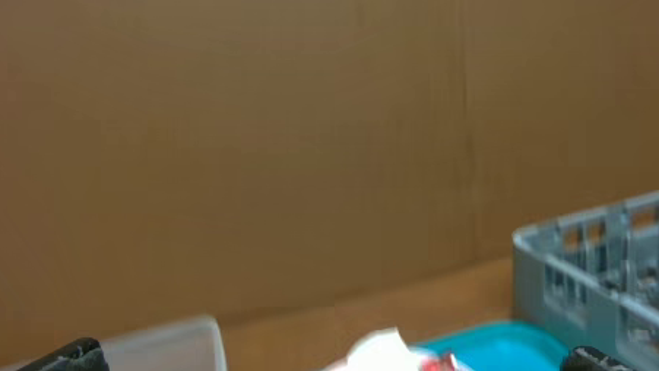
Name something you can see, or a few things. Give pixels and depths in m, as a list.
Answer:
- brown cardboard wall (307,108): 0.612 m

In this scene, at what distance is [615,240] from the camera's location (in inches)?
22.52

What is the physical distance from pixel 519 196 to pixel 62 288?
647 mm

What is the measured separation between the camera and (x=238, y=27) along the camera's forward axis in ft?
1.88

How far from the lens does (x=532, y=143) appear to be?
685 mm

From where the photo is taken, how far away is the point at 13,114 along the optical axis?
55.3cm

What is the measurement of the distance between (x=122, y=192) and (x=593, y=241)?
1.918 feet

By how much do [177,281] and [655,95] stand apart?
0.75m

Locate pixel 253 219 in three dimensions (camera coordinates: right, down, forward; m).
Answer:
(-0.101, 0.046, 0.636)

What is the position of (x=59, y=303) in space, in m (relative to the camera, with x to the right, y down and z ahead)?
(-0.354, 0.154, 0.618)

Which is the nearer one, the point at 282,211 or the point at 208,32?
the point at 208,32

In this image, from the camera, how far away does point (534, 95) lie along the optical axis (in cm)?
66.7

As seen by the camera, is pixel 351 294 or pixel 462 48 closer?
pixel 462 48

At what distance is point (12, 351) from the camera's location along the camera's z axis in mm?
623

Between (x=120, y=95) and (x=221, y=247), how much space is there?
0.23 meters

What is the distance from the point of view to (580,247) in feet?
1.84

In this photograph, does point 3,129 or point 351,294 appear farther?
point 351,294

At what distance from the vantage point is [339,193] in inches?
25.51
